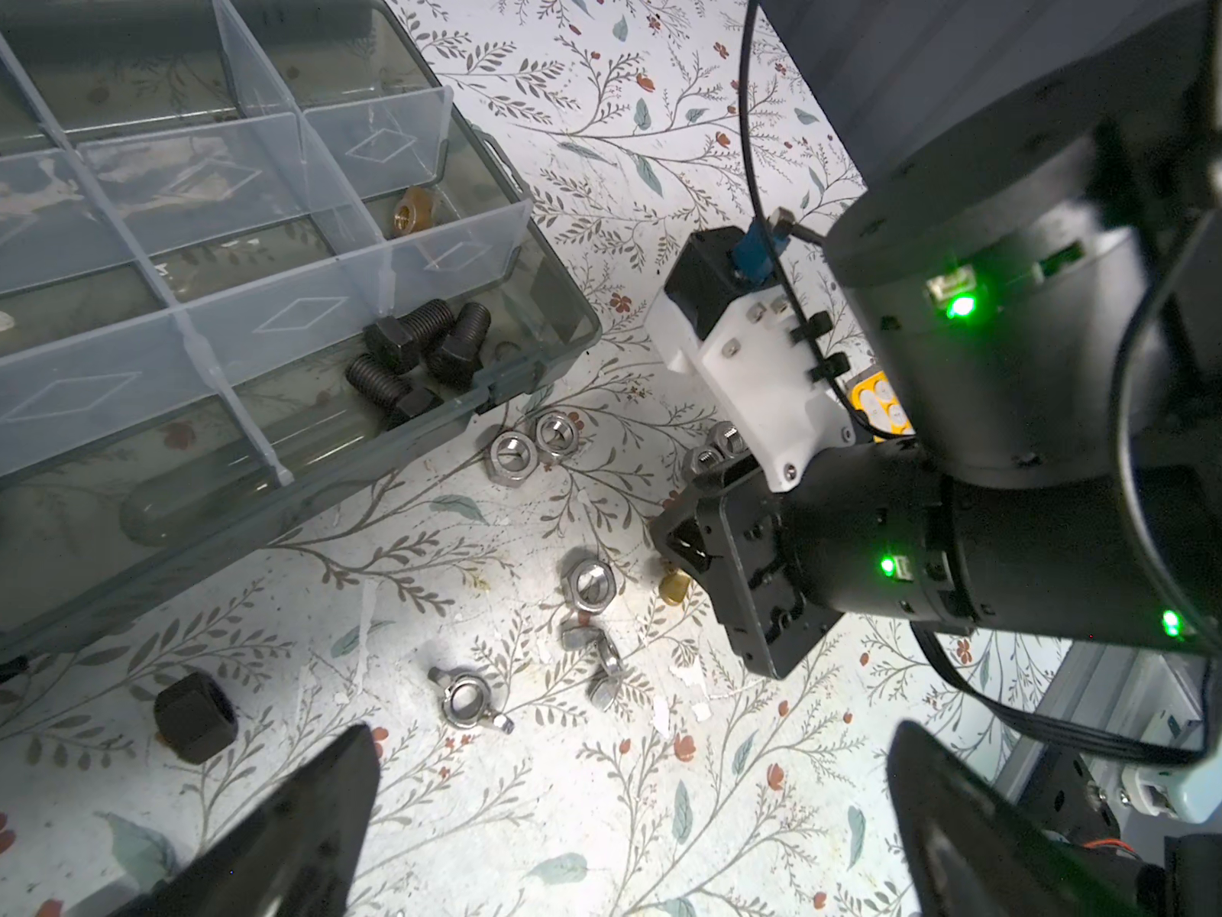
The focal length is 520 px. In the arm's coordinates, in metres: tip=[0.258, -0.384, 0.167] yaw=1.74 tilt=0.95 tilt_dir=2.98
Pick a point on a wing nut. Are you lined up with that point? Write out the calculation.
Wing nut: at (466, 698)
Where the gripper would land if lowered vertically: (484, 726)
Offset right in the image ≈ -0.007 m
Offset up in the image ≈ 0.010 m
Image right, in the arm's axes = (cos(yaw), sin(yaw)) = (cos(1.74), sin(1.74)) = (-0.168, 0.986)
Image up, in the arm's axes = (-sin(yaw), cos(yaw)) = (-0.986, -0.168)
Move = offset right * image right + offset up * image up = -0.007 * (-0.168, 0.986) + 0.010 * (-0.986, -0.168) = (-0.009, -0.009) m
New position = tip + move = (0.258, -0.384) + (-0.009, -0.009) = (0.249, -0.393) m
Distance to move = sqrt((-0.009)^2 + (-0.009)^2) = 0.013 m
Lined up (within 0.02 m)? 0.013 < 0.02, so yes
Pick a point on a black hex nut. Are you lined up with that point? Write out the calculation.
Black hex nut: at (195, 717)
Where the gripper would land if lowered vertically: (484, 726)
Offset right in the image ≈ -0.095 m
Offset up in the image ≈ 0.005 m
Image right, in the arm's axes = (cos(yaw), sin(yaw)) = (cos(1.74), sin(1.74)) = (-0.168, 0.986)
Image up, in the arm's axes = (-sin(yaw), cos(yaw)) = (-0.986, -0.168)
Move = offset right * image right + offset up * image up = -0.095 * (-0.168, 0.986) + 0.005 * (-0.986, -0.168) = (0.011, -0.095) m
New position = tip + move = (0.258, -0.384) + (0.011, -0.095) = (0.269, -0.479) m
Distance to move = sqrt(0.011^2 + (-0.095)^2) = 0.096 m
Lined up (within 0.02 m)? 0.096 >= 0.02, so no
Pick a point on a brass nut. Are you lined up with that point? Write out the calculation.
Brass nut: at (412, 211)
Where the gripper would land if lowered vertically: (484, 726)
Offset right in the image ≈ -0.064 m
Offset up in the image ≈ 0.221 m
Image right, in the arm's axes = (cos(yaw), sin(yaw)) = (cos(1.74), sin(1.74)) = (-0.168, 0.986)
Image up, in the arm's axes = (-sin(yaw), cos(yaw)) = (-0.986, -0.168)
Move = offset right * image right + offset up * image up = -0.064 * (-0.168, 0.986) + 0.221 * (-0.986, -0.168) = (-0.207, -0.100) m
New position = tip + move = (0.258, -0.384) + (-0.207, -0.100) = (0.051, -0.484) m
Distance to move = sqrt((-0.207)^2 + (-0.100)^2) = 0.230 m
Lined up (within 0.02 m)? 0.230 >= 0.02, so no
